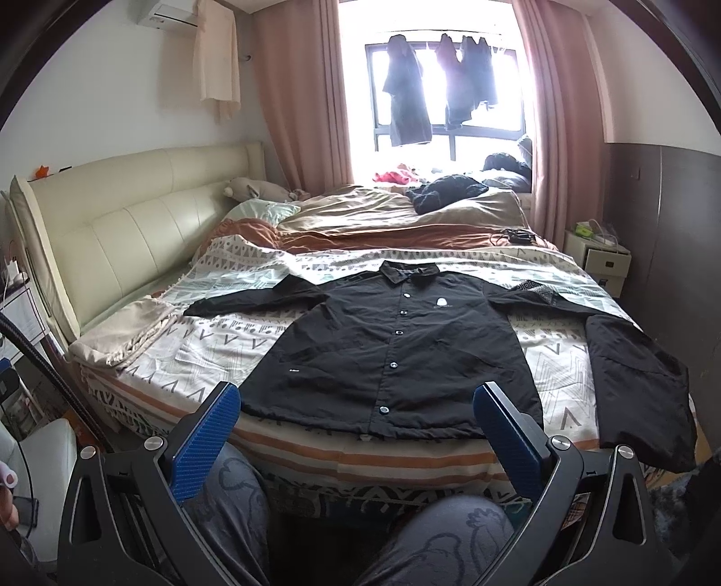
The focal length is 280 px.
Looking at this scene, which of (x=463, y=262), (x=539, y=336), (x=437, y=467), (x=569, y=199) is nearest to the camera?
(x=437, y=467)

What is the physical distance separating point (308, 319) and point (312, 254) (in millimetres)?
584

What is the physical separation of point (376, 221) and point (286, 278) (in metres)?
0.718

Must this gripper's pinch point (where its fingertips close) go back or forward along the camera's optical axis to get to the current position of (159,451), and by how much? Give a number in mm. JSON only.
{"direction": "back", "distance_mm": 66}

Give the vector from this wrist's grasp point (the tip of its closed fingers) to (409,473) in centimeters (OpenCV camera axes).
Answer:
(6.9, 18.8, 19.1)

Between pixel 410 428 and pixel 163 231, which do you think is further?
pixel 163 231

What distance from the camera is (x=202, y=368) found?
0.518 m

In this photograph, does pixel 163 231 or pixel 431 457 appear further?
pixel 163 231

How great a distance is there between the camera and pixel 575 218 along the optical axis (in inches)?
58.26

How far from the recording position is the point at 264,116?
1763 millimetres

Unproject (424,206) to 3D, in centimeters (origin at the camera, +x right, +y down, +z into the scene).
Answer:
(36.8, -52.3, 142.1)

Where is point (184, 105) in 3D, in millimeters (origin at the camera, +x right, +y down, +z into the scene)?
(-1092, -1257, 1193)

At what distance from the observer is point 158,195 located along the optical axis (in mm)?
1074

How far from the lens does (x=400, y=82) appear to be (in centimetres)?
180.3

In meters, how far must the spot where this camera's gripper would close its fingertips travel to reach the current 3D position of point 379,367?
0.361

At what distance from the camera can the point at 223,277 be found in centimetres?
102.4

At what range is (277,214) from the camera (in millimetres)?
1384

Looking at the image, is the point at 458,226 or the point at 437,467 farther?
the point at 458,226

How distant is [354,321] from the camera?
0.634 metres

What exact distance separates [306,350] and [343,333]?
0.319 ft

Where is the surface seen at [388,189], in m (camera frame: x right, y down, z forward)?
(0.223, -0.796, 1.845)

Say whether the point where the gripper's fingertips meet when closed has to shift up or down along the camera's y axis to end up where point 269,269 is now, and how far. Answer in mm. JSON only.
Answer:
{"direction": "up", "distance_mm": 169}

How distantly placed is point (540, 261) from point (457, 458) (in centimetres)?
95.5

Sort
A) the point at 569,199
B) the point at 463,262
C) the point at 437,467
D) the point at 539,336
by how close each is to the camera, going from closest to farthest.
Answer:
the point at 437,467
the point at 539,336
the point at 463,262
the point at 569,199

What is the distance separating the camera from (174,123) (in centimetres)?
117.2

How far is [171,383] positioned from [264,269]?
674 millimetres

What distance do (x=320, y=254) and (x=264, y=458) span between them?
91.3 cm
